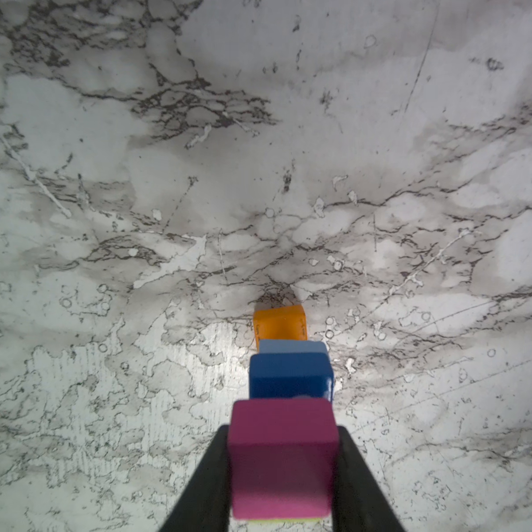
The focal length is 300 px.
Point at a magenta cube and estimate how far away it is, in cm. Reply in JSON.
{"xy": [283, 433], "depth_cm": 8.2}
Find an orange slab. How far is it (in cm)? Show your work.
Pixel: (278, 324)
Endpoints: (254, 330), (305, 323)
Size in pixels = sqrt((305 - 254)**2 + (330 - 323)**2) = 51 px
Real size ~ 2.8 cm
Depth = focal length * real size / size in pixels = 300 * 2.8 / 51 = 16.5 cm
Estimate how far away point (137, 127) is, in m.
0.146
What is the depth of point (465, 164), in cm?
16.0
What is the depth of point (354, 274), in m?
0.173
